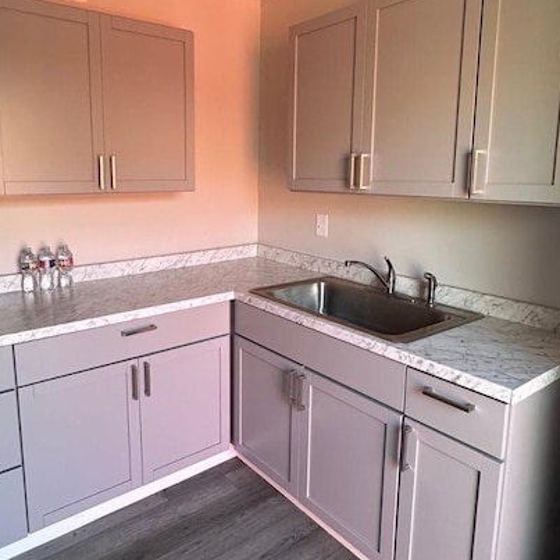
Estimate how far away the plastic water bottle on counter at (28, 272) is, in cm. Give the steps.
Edges: (25, 246), (30, 292)
Physical size ≈ 22.4 cm
Size in the image = √((30 - 25)² + (292 - 246)²) = 46 px
Focal length ≈ 470 px
Depth = focal length · physical size / size in the image = 470 · 22.4 / 46 = 228.9 cm
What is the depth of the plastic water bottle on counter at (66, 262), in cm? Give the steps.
Edges: (64, 243), (66, 286)
Physical size ≈ 21.1 cm
Size in the image = √((66 - 64)² + (286 - 243)²) = 43 px
Depth = focal length · physical size / size in the image = 470 · 21.1 / 43 = 230.6 cm
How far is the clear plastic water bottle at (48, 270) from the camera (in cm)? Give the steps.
Edges: (46, 245), (49, 290)
Physical size ≈ 21.7 cm
Size in the image = √((49 - 46)² + (290 - 245)²) = 45 px
Depth = focal length · physical size / size in the image = 470 · 21.7 / 45 = 226.6 cm
